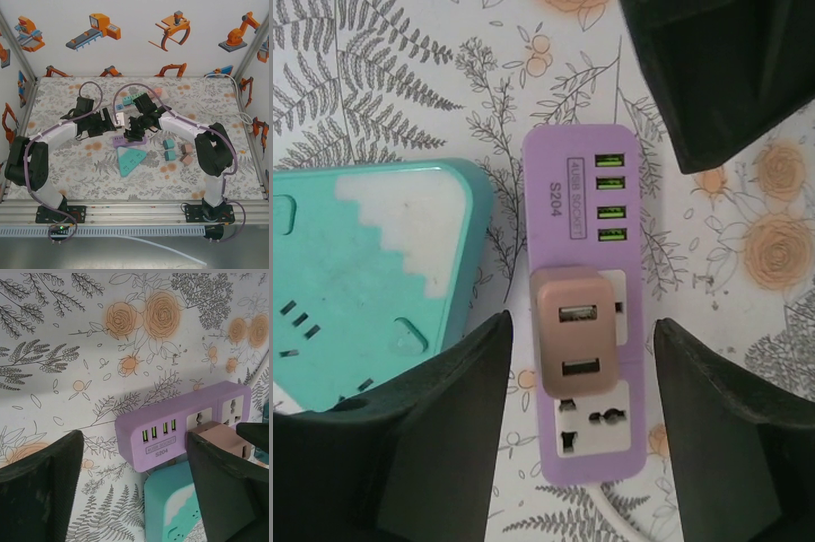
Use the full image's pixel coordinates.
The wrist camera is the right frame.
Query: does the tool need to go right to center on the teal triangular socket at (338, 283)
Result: No.
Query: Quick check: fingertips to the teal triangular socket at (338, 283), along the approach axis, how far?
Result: 2.2 centimetres.
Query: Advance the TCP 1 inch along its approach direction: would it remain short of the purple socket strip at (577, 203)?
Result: Yes.
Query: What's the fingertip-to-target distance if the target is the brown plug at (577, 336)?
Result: 0.6 centimetres.
